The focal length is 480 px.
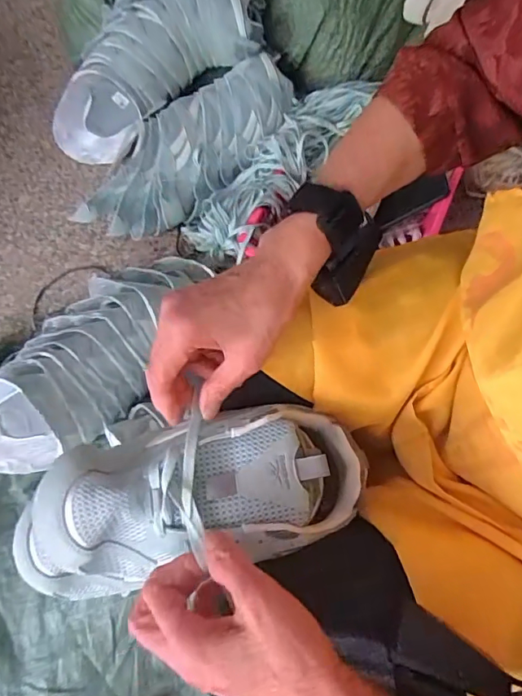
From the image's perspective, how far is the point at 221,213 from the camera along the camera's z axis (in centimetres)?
83.4

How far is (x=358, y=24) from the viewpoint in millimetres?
790

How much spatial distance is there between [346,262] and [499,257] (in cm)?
12.4

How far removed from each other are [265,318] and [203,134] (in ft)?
2.078

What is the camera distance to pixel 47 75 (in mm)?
1023

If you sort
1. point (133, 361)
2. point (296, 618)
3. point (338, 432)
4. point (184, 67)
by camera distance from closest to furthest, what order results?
point (296, 618)
point (338, 432)
point (133, 361)
point (184, 67)

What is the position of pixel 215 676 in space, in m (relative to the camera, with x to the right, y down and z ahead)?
(-0.022, 0.174, 0.262)

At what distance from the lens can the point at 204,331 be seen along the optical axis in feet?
1.088

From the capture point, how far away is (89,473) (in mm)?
361

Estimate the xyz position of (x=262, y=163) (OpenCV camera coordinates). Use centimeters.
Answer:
(1.0, -32.8, 84.0)

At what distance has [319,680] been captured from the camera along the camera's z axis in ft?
0.805

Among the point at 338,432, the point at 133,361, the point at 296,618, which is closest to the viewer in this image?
the point at 296,618

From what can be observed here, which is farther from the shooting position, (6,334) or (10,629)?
(6,334)

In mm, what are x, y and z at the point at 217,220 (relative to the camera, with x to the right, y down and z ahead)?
(-67, -223, 829)

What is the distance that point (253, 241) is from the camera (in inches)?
31.23

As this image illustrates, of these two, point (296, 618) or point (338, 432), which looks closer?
point (296, 618)

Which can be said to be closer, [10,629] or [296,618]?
[296,618]

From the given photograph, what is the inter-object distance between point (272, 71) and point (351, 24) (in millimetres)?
153

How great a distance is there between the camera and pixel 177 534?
0.350 metres

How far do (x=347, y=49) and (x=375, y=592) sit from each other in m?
0.841

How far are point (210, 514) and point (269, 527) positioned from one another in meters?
0.044

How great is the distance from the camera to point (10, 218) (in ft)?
3.154

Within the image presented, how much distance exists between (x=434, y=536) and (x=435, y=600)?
4.3 centimetres
